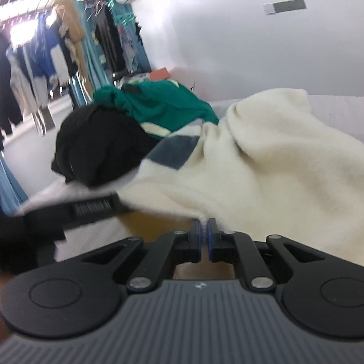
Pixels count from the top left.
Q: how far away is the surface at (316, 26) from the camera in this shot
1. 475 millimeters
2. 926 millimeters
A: 2. 926 millimeters
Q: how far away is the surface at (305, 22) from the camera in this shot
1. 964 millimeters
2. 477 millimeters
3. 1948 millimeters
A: 1. 964 millimeters
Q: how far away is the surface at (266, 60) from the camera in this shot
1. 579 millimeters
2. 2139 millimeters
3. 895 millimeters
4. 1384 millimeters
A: 4. 1384 millimeters
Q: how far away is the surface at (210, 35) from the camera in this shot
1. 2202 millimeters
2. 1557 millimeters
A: 2. 1557 millimeters
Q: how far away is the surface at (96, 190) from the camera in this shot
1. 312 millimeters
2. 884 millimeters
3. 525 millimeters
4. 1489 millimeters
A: 3. 525 millimeters
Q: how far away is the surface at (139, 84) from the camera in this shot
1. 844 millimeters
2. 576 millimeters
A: 2. 576 millimeters
